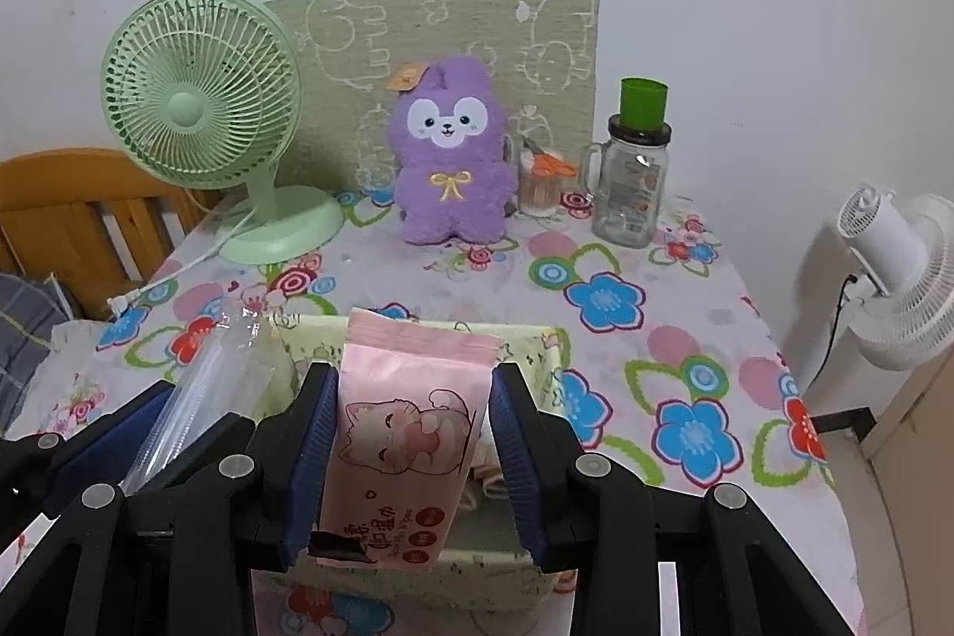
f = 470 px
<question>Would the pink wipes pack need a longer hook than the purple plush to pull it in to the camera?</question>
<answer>no</answer>
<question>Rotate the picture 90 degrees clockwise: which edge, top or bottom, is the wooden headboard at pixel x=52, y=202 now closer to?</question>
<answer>top</answer>
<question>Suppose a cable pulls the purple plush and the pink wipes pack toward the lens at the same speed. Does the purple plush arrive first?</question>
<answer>no</answer>
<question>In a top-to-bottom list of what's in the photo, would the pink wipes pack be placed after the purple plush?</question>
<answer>yes</answer>
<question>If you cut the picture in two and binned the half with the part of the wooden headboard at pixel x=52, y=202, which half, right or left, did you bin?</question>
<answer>left</answer>
